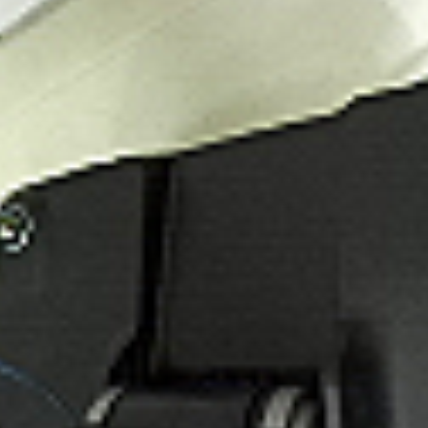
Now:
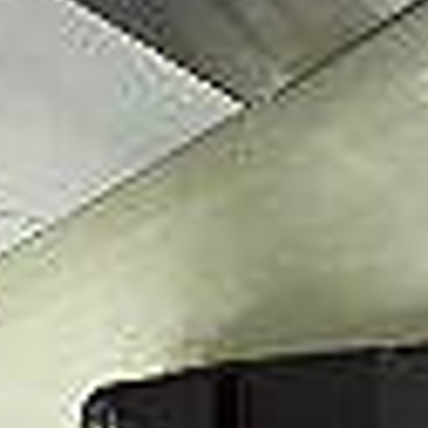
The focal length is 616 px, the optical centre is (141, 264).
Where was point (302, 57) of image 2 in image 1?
out of view
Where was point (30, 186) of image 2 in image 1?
out of view
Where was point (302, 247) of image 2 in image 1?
[246, 60]
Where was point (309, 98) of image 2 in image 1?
out of view
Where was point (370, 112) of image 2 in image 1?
out of view
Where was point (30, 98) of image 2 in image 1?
out of view
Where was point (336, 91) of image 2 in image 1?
out of view
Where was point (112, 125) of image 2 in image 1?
out of view
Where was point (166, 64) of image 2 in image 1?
out of view
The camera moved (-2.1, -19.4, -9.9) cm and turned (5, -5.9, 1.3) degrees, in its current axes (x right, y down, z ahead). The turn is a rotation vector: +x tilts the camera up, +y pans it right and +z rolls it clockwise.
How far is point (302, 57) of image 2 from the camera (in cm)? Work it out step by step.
Match in image 1: out of view, so can't triangulate
Depth by eye ≈ 88.1 cm
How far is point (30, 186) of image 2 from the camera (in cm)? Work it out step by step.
Match in image 1: out of view, so can't triangulate
Depth by eye ≈ 108.9 cm
